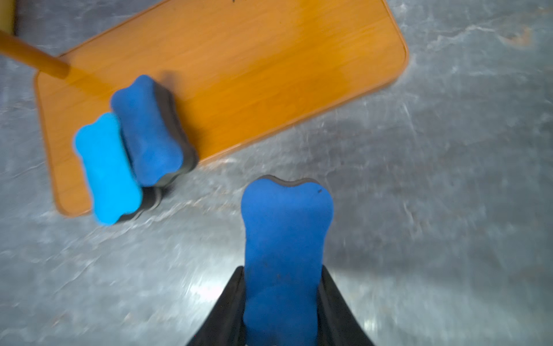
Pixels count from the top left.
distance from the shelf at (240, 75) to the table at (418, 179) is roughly 15.0 centimetres
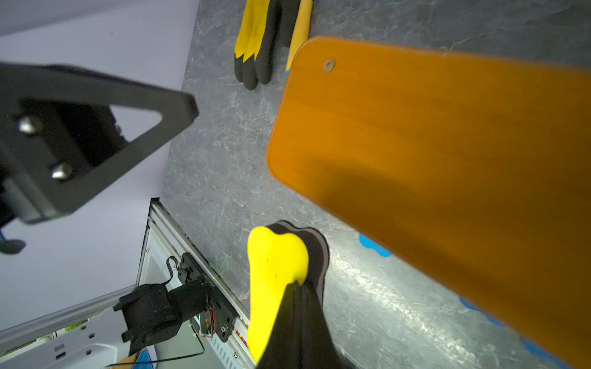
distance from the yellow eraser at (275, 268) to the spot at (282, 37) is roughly 31.7 centimetres
